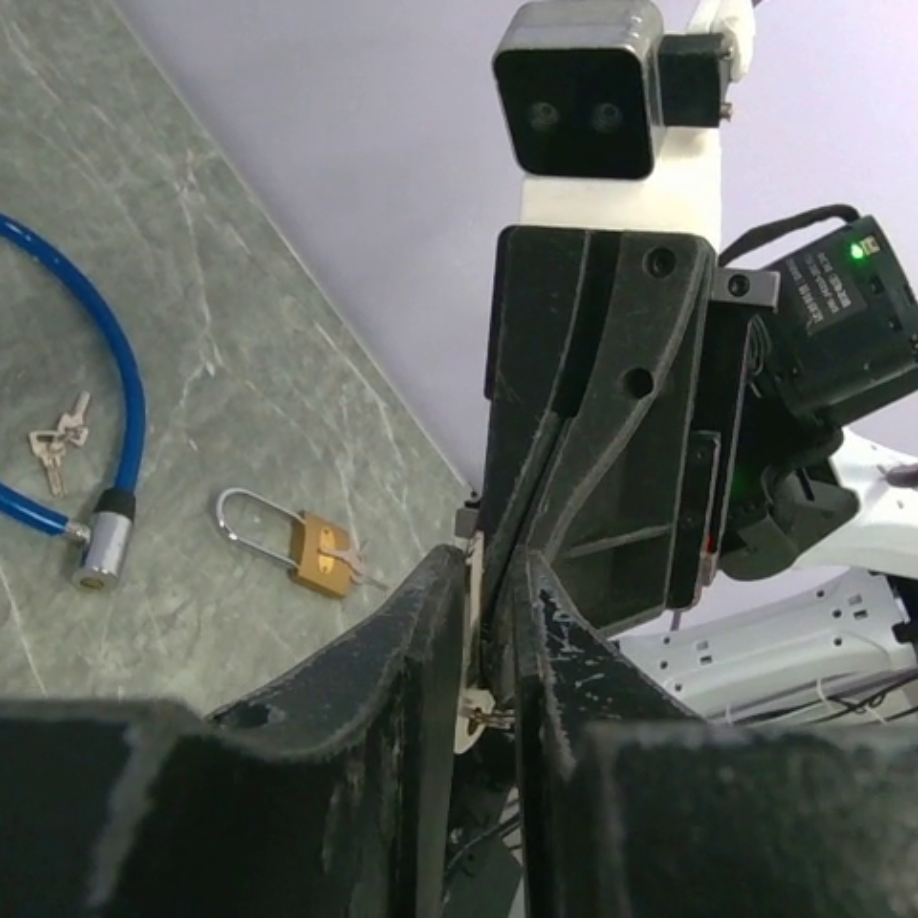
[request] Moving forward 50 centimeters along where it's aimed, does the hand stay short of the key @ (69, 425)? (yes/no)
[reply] No.
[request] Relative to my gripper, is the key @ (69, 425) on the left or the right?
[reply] Should be left.
